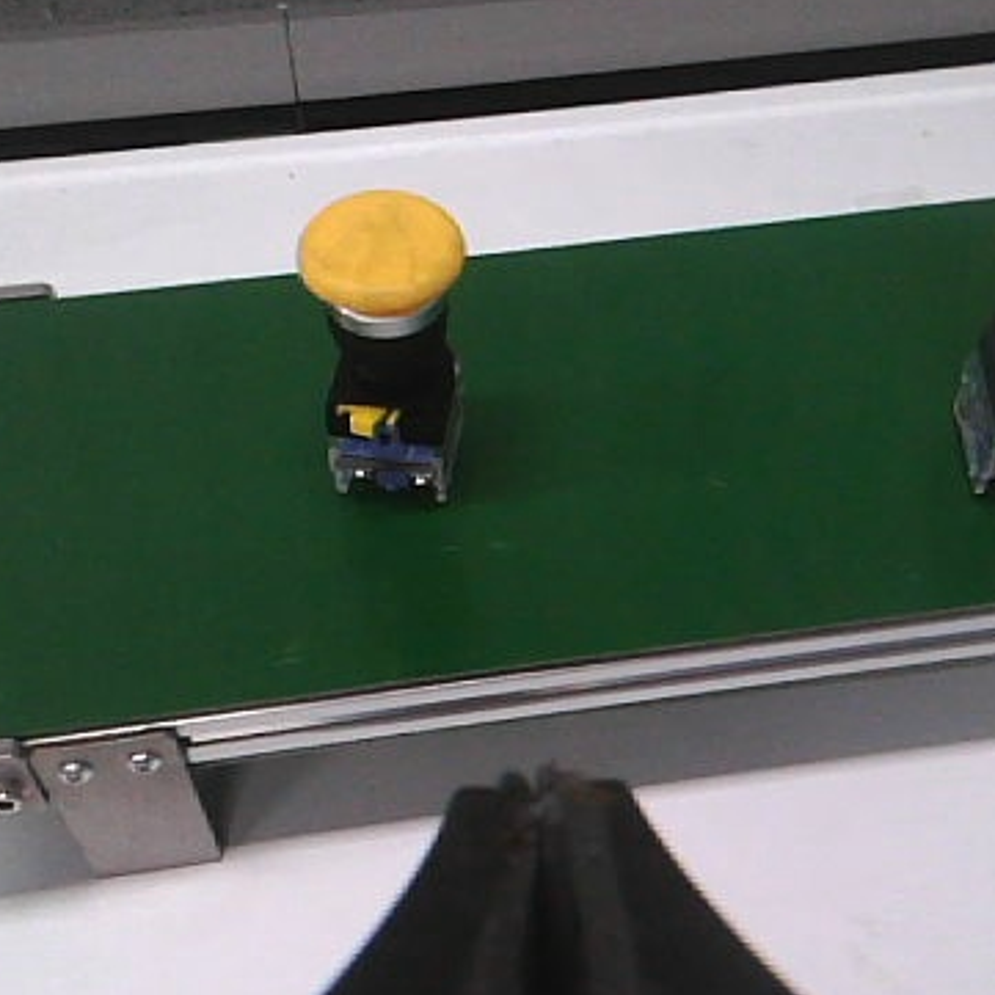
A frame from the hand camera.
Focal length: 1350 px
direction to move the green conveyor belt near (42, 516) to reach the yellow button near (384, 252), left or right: right
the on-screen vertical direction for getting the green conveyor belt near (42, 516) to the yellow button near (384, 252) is up
